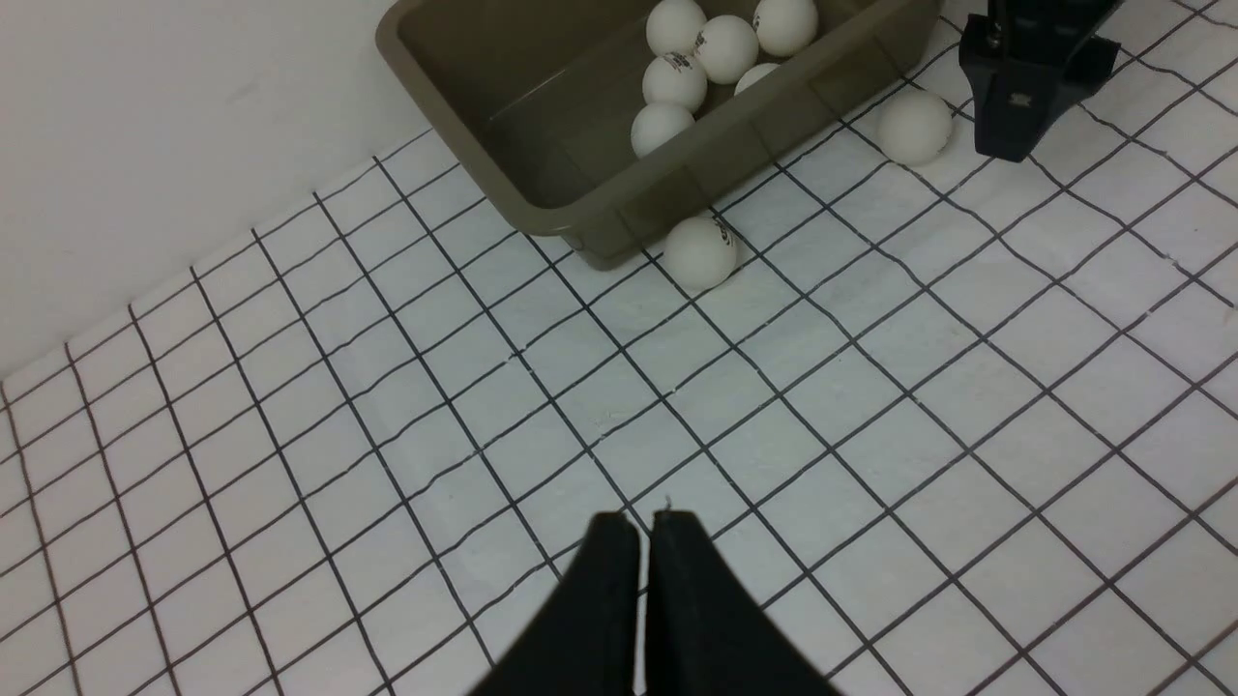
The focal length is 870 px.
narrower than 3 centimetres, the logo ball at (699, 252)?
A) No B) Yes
A
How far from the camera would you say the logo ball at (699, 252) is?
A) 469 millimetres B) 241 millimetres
A
